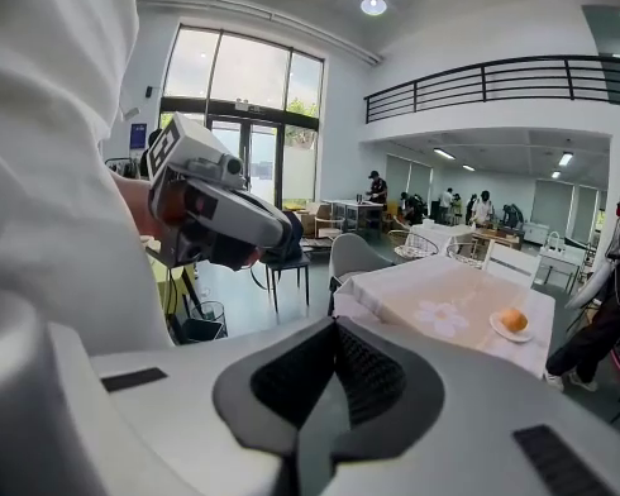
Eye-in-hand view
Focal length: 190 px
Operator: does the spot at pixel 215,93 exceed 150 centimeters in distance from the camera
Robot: yes
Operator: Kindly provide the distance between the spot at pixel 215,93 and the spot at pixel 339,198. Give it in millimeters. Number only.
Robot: 3907
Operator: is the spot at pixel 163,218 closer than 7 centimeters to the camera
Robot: no
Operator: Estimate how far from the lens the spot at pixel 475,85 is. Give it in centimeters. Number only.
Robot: 193
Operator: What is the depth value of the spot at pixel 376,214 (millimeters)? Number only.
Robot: 4231
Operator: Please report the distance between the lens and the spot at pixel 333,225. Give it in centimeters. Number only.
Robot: 413
